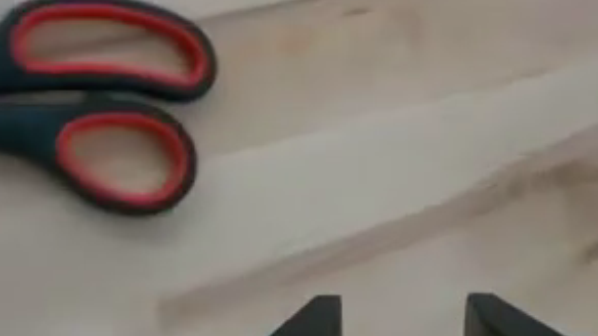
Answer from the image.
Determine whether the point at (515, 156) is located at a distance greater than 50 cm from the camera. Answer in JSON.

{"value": false}

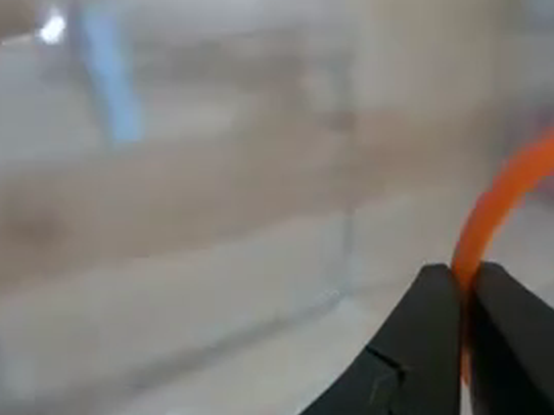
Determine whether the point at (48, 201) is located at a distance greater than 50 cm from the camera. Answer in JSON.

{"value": false}

